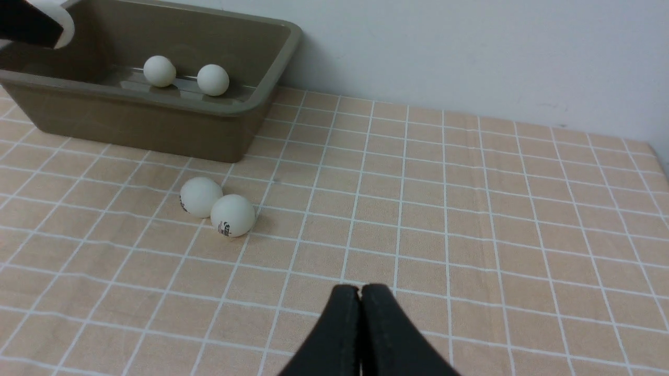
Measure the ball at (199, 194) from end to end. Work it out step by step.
Physical size ≈ 3.8 cm
Edge pixels: (187, 212), (210, 179)
Size in the image = √((210 - 187)² + (212 - 179)²) = 40 px
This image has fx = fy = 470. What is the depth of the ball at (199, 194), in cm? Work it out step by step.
Depth = focal length · physical size / size in the image = 470 · 3.8 / 40 = 44.6 cm
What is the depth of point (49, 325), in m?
0.376
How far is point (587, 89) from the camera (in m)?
0.596
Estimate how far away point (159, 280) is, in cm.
41.5
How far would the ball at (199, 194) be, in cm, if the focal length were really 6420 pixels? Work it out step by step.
Depth = focal length · physical size / size in the image = 6420 · 3.8 / 40 = 609.9 cm
